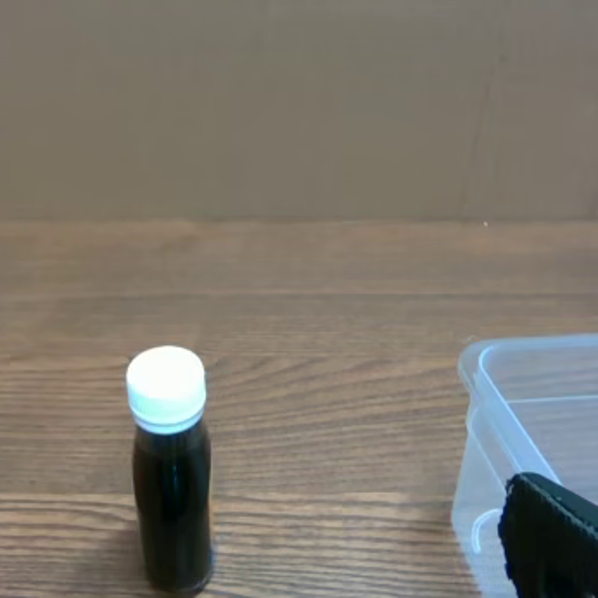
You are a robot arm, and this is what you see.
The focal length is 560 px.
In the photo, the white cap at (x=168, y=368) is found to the left of the gripper.
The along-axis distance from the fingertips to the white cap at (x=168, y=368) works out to 11.0 cm.
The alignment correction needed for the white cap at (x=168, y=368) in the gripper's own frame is 2.4 cm left and 4.7 cm down.
